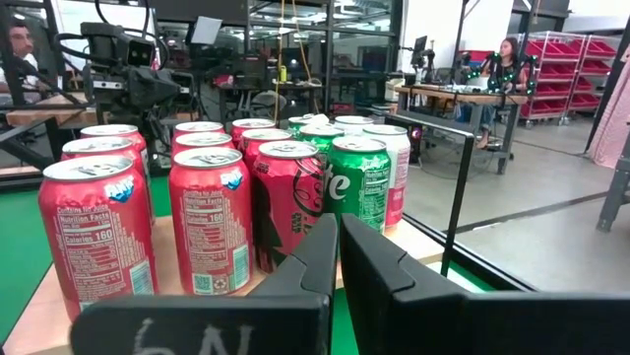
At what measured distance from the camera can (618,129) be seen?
137.03 inches

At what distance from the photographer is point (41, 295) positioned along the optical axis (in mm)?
253

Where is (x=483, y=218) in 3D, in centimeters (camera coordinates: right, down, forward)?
(123.4, 30.4, 229.8)

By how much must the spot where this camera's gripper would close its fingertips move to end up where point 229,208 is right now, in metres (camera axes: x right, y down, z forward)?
(-0.075, 0.006, 0.138)

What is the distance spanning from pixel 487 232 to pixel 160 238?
89.33 inches

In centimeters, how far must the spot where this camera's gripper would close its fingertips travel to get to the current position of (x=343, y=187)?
18.9

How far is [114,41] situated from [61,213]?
393mm

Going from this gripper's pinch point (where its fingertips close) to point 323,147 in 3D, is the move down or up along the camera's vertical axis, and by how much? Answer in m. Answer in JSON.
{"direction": "up", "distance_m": 0.046}

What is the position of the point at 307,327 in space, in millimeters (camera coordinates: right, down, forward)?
(-1, 16, 34)

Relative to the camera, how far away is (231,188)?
0.243m

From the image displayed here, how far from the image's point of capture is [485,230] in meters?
2.164

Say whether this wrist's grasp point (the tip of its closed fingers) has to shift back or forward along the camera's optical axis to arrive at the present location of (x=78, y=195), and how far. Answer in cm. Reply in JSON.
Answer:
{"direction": "forward", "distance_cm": 8.9}

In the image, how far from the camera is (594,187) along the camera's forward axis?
2.963 m

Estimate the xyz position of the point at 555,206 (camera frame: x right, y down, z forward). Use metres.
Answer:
(1.982, 0.247, 2.584)

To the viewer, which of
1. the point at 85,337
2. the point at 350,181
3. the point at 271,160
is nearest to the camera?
the point at 85,337

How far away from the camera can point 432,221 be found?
2.199m

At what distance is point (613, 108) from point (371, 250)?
4.777m

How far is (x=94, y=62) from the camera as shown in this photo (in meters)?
0.479

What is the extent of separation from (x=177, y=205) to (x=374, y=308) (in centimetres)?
21.2

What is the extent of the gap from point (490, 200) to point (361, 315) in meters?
2.899

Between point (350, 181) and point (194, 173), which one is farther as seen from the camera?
point (350, 181)

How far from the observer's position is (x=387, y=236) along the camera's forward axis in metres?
0.355

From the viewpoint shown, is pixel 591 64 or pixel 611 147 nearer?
pixel 611 147

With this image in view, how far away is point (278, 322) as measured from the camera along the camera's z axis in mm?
34

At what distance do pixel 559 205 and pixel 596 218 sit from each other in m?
0.240

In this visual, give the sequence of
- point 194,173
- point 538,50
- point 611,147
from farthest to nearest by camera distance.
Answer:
point 538,50 > point 611,147 > point 194,173

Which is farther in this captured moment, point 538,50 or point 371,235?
point 538,50
